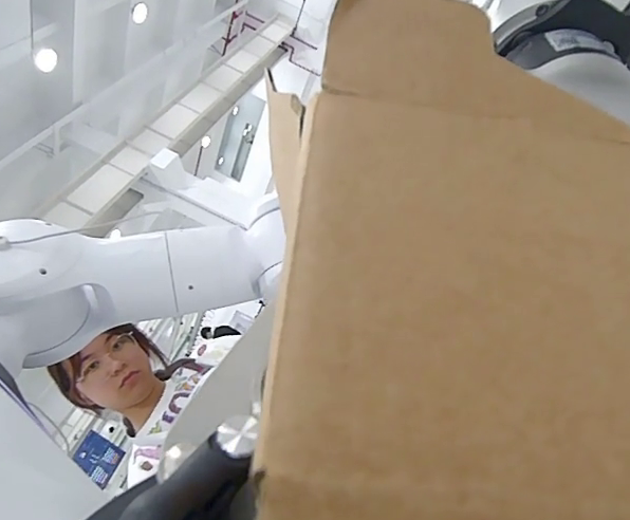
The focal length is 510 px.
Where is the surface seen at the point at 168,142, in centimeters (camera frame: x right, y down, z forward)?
(-157.8, -130.0, 550.0)

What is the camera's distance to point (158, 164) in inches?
207.40

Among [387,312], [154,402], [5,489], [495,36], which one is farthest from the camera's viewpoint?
[154,402]

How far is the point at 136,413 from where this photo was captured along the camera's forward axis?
0.937 m

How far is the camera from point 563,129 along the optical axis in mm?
101

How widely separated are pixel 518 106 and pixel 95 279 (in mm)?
471

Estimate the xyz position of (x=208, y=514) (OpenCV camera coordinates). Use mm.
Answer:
(-16, 37, 72)

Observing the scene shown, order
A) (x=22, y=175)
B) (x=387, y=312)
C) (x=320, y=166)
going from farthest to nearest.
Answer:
1. (x=22, y=175)
2. (x=320, y=166)
3. (x=387, y=312)

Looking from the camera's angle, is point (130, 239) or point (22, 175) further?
point (22, 175)

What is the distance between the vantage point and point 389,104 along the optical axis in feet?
0.333

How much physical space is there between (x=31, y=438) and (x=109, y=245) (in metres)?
0.201

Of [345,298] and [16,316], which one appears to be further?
[16,316]

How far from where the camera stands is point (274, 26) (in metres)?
6.234

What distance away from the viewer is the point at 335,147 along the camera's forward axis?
0.091m

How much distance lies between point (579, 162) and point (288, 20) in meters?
6.778

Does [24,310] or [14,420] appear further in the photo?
[24,310]

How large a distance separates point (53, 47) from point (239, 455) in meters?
5.470

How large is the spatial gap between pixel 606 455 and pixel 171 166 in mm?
5592

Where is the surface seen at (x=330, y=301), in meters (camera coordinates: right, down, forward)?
(0.002, 0.005, 0.063)

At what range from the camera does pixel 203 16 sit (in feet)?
19.578

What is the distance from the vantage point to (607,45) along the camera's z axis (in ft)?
0.707

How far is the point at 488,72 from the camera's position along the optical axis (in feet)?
0.354

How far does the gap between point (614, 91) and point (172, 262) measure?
1.375 feet
